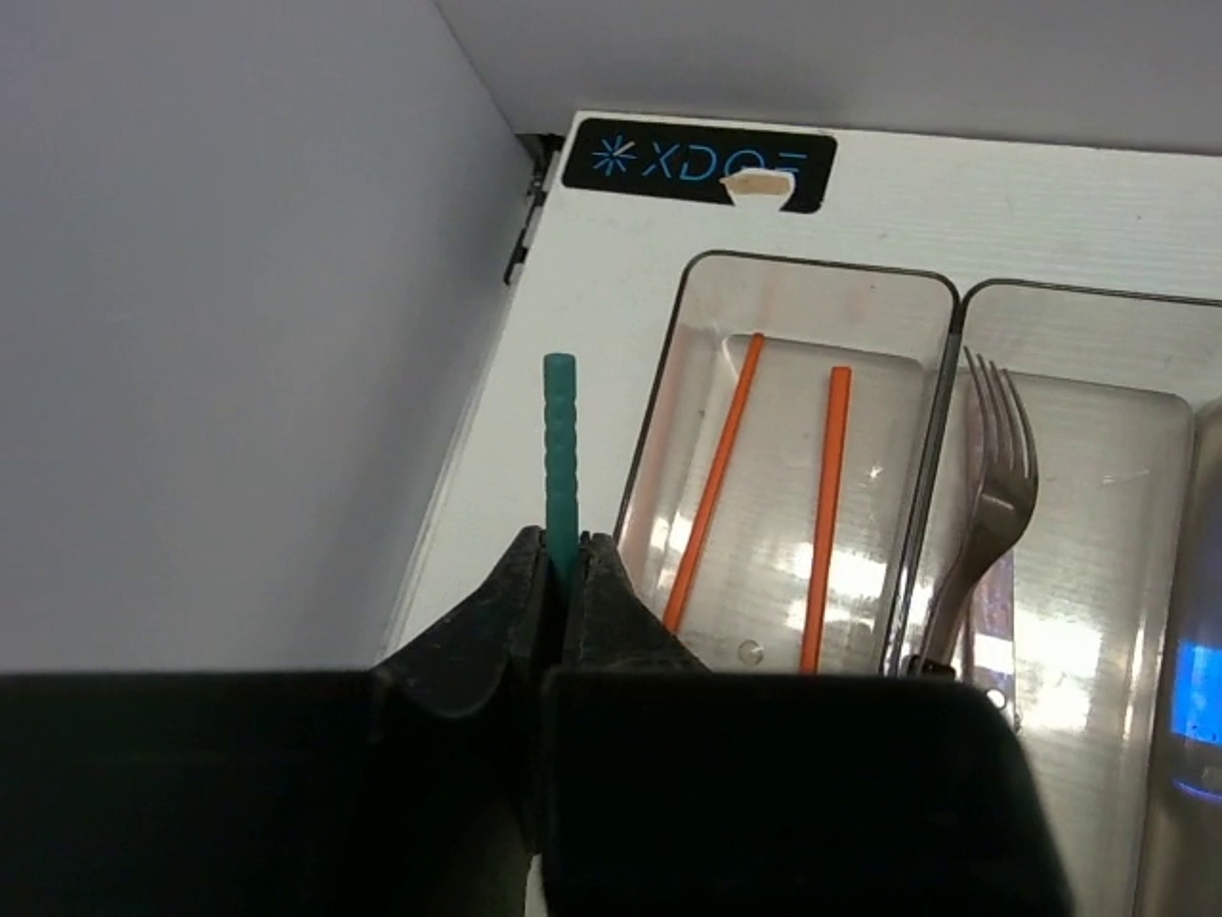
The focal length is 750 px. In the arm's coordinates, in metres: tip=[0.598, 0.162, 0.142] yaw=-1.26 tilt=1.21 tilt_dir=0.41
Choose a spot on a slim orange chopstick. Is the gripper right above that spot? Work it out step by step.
Slim orange chopstick: at (690, 562)
Where the gripper would land: (670, 619)
Error right in the picture ≈ 0.008 m
Error up in the picture ≈ 0.019 m
Picture right, in the arm's axes = (cos(yaw), sin(yaw)) = (cos(-1.26), sin(-1.26)) = (0.306, -0.952)
Picture up, in the arm's axes = (-sin(yaw), cos(yaw)) = (0.952, 0.306)
Move = error right · picture right + error up · picture up = 0.008 · (0.306, -0.952) + 0.019 · (0.952, 0.306) = (0.021, -0.002) m
Goal = tip + move = (0.598, 0.162) + (0.021, -0.002) = (0.619, 0.160) m
Length of the move = √(0.021² + (-0.002)²) = 0.021 m
Lined up (within 0.02 m)? 0.021 ≥ 0.02, so no
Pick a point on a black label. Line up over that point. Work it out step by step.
Black label: at (625, 157)
Where the gripper would land: (670, 619)
Error right in the picture ≈ -0.012 m
Error up in the picture ≈ 0.191 m
Picture right, in the arm's axes = (cos(yaw), sin(yaw)) = (cos(-1.26), sin(-1.26)) = (0.306, -0.952)
Picture up, in the arm's axes = (-sin(yaw), cos(yaw)) = (0.952, 0.306)
Move = error right · picture right + error up · picture up = -0.012 · (0.306, -0.952) + 0.191 · (0.952, 0.306) = (0.178, 0.070) m
Goal = tip + move = (0.598, 0.162) + (0.178, 0.070) = (0.776, 0.232) m
Length of the move = √(0.178² + 0.070²) = 0.191 m
Lined up before the move (within 0.02 m)? 0.191 ≥ 0.02, so no
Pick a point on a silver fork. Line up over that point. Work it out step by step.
Silver fork: at (1003, 507)
Where the gripper would land: (670, 619)
Error right in the picture ≈ 0.107 m
Error up in the picture ≈ 0.029 m
Picture right, in the arm's axes = (cos(yaw), sin(yaw)) = (cos(-1.26), sin(-1.26)) = (0.306, -0.952)
Picture up, in the arm's axes = (-sin(yaw), cos(yaw)) = (0.952, 0.306)
Move = error right · picture right + error up · picture up = 0.107 · (0.306, -0.952) + 0.029 · (0.952, 0.306) = (0.060, -0.093) m
Goal = tip + move = (0.598, 0.162) + (0.060, -0.093) = (0.658, 0.069) m
Length of the move = √(0.060² + (-0.093)²) = 0.111 m
Lined up before the move (within 0.02 m)? 0.111 ≥ 0.02, so no
